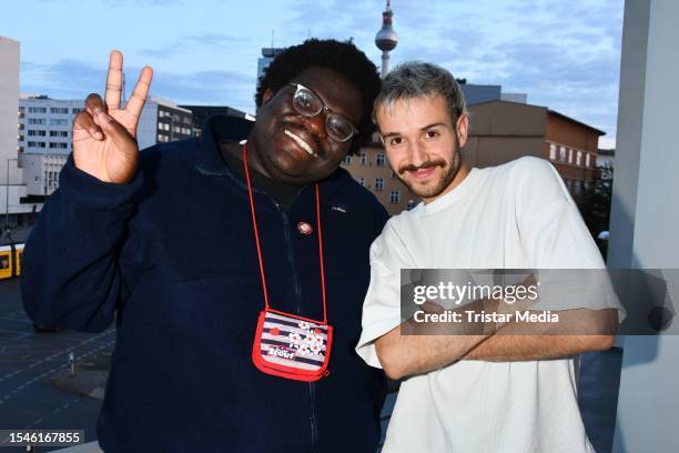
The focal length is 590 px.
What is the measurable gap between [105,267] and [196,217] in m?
0.47

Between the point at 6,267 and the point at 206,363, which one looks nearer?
the point at 206,363

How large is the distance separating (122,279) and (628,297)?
251 centimetres

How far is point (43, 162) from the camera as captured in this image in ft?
246

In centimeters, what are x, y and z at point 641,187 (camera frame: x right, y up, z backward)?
(157, 21, -309)

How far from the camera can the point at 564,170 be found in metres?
59.9

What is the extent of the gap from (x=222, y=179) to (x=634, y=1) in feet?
9.66

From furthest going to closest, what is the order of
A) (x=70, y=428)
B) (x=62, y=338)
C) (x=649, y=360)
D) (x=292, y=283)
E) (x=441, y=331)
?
(x=62, y=338) → (x=70, y=428) → (x=649, y=360) → (x=292, y=283) → (x=441, y=331)

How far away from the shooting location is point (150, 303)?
234 cm

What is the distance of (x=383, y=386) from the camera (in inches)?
114

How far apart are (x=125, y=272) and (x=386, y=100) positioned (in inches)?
48.2

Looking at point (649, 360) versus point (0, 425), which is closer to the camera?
point (649, 360)

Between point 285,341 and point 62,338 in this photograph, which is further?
point 62,338

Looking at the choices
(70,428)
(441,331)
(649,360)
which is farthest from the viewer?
(70,428)

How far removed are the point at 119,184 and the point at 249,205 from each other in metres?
0.73

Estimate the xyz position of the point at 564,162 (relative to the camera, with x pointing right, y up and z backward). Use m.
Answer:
(22.62, 6.42, -59.81)

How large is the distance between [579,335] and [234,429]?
4.28ft

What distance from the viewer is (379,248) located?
97.6 inches

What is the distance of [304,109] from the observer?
2684 mm

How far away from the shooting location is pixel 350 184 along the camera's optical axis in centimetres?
302

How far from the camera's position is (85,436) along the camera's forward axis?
16.8 meters

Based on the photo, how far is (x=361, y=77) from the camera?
289 cm

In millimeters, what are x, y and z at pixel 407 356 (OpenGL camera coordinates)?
(241, -461, -2100)
